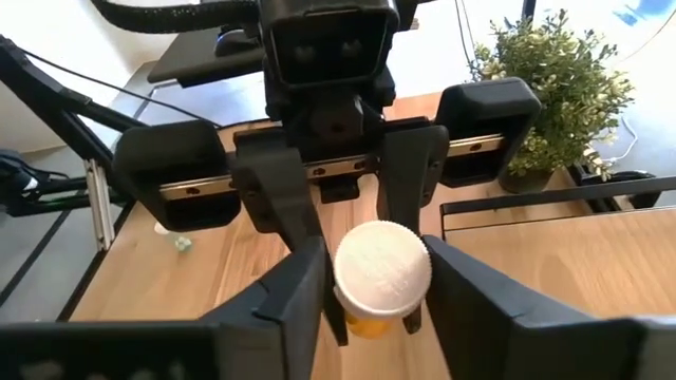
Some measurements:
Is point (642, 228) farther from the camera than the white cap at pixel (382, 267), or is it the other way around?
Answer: It would be point (642, 228).
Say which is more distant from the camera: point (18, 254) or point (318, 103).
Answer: Point (18, 254).
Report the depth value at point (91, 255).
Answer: Approximately 55.8 cm.
